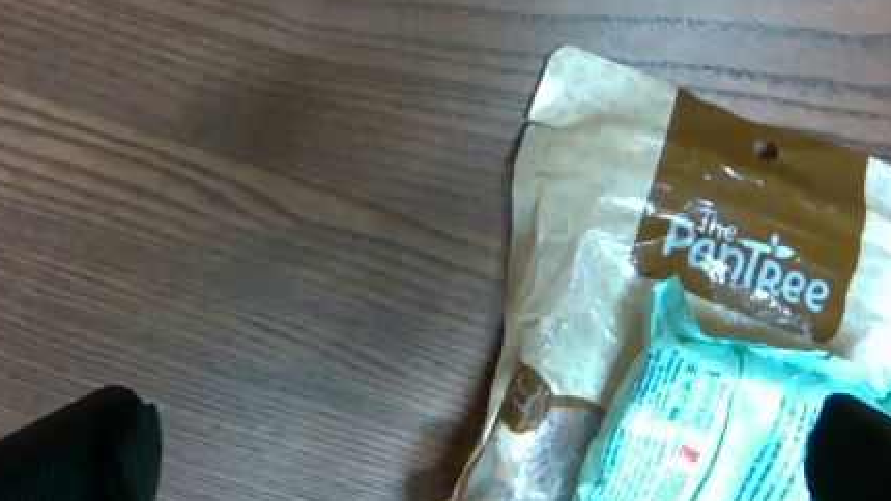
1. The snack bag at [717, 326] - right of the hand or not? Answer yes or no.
yes
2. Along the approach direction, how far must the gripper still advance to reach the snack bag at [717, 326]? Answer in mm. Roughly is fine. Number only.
96
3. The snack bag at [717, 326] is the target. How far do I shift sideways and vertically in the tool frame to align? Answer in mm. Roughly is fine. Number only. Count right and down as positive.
(76, 56)
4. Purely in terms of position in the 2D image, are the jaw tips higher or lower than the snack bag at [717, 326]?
lower
